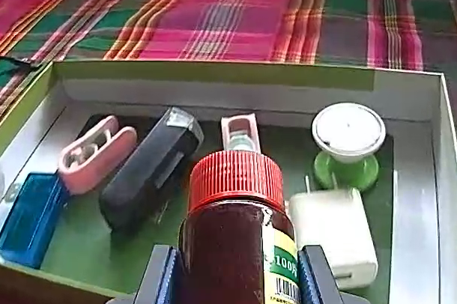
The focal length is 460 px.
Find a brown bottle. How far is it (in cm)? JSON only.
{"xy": [236, 278], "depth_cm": 10.0}
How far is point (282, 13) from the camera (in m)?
0.36
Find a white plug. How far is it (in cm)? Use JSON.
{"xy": [337, 233], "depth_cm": 18.5}
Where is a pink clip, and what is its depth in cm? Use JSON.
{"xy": [97, 158], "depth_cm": 24.0}
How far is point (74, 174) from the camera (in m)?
0.23
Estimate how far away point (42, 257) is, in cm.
21.4
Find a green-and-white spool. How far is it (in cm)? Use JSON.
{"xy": [348, 140], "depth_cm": 20.5}
